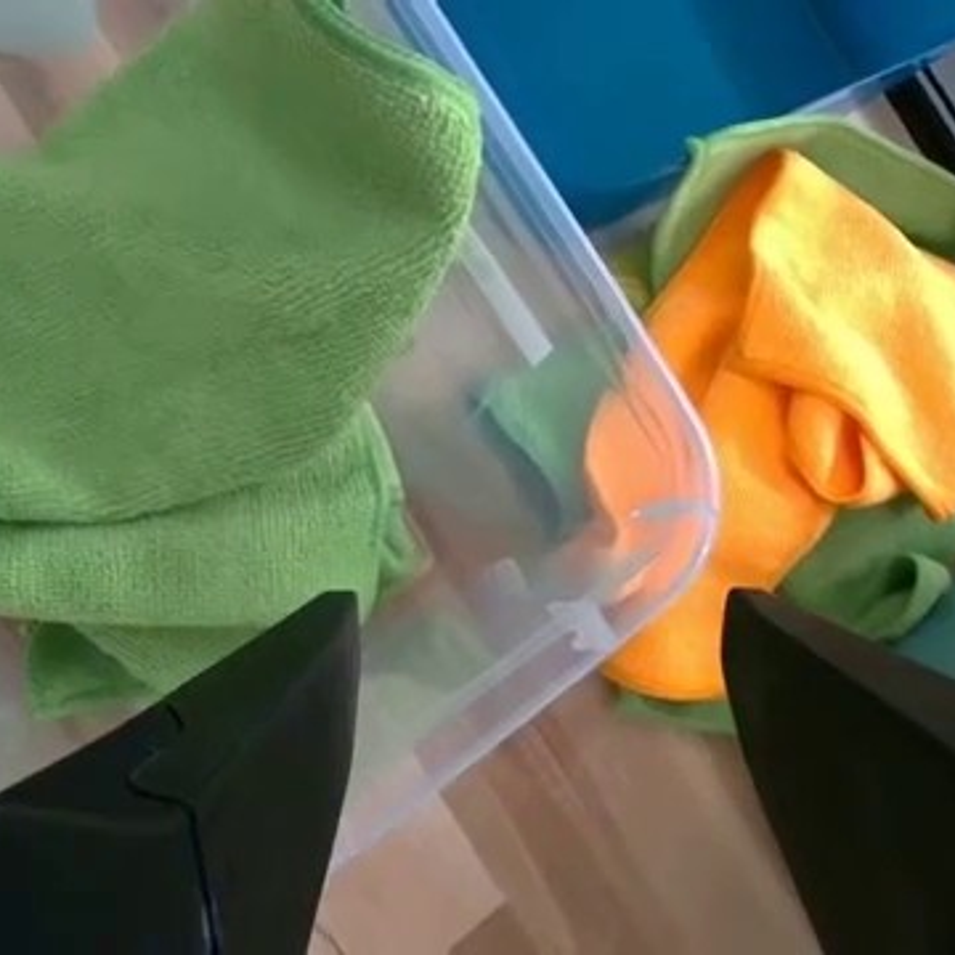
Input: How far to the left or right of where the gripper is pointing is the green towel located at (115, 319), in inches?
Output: 3.9 inches to the left to line up with the green towel located at (115, 319).
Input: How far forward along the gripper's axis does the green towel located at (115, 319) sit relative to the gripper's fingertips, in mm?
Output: The green towel located at (115, 319) is 116 millimeters ahead.
